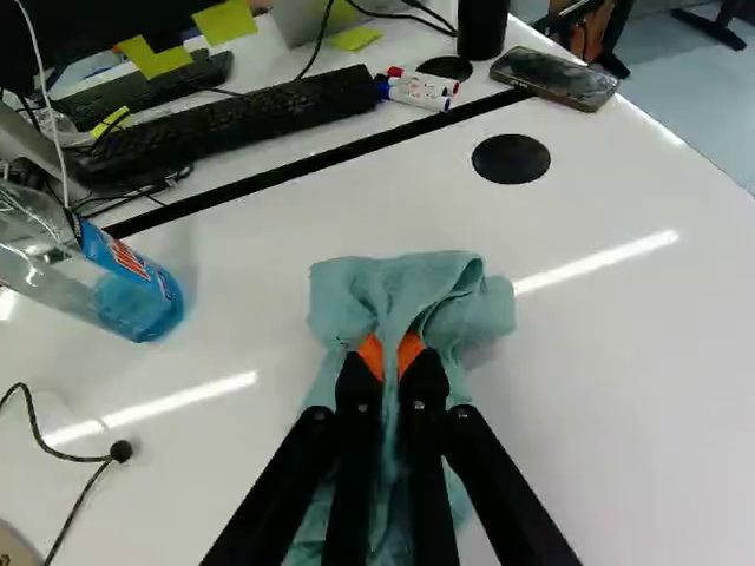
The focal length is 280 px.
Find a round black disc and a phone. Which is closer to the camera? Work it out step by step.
Round black disc: pixel (510, 159), depth: about 33.9 cm
Phone: pixel (555, 77), depth: about 38.2 cm
Comparison: 33.9 < 38.2
Closer: round black disc
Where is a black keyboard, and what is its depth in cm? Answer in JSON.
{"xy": [249, 124], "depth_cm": 39.9}
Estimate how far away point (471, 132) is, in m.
0.374
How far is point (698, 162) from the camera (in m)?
0.302
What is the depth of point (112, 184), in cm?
39.7
